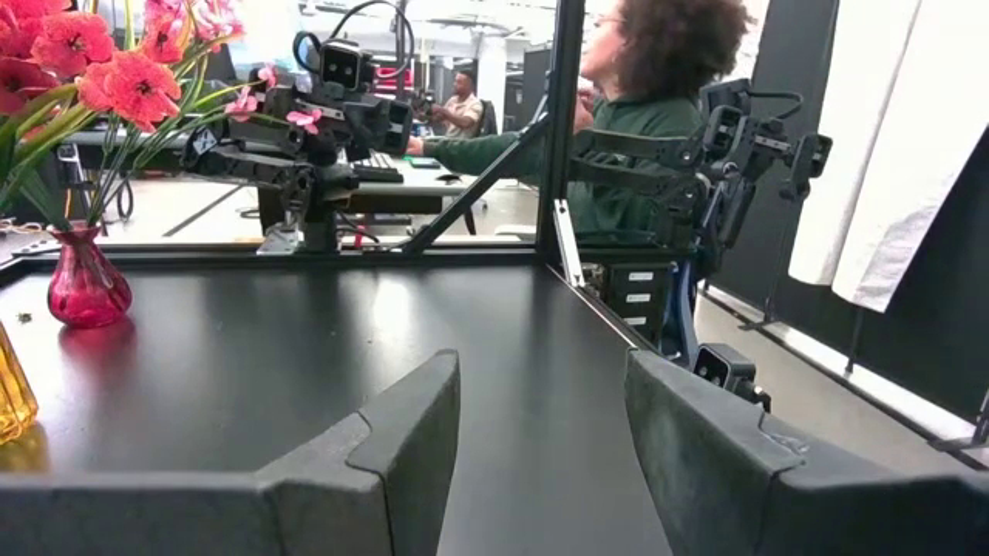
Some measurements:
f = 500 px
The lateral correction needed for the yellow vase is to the left.
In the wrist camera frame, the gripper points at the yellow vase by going down.
